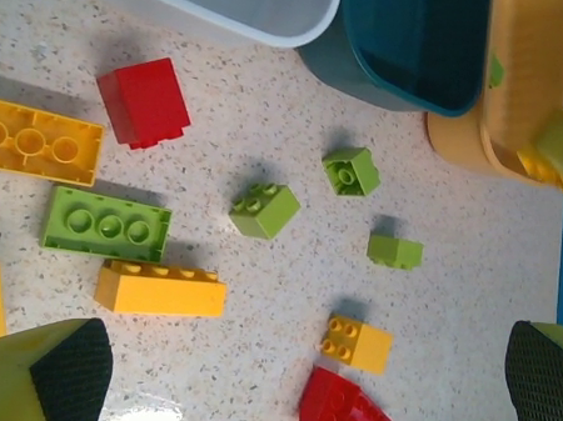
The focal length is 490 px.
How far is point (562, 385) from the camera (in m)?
0.075
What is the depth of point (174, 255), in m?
0.295
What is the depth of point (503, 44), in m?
0.542
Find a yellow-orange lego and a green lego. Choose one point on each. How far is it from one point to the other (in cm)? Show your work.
Yellow-orange lego: pixel (358, 344), depth ~ 35.2 cm
Green lego: pixel (85, 221), depth ~ 25.4 cm
Difference across the image ~ 18.3 cm
Depth difference = 35.2 - 25.4 = 9.8 cm
Straight-line distance = sqrt(difference across the image**2 + depth difference**2) = sqrt(18.3**2 + 9.8**2) = 20.8 cm
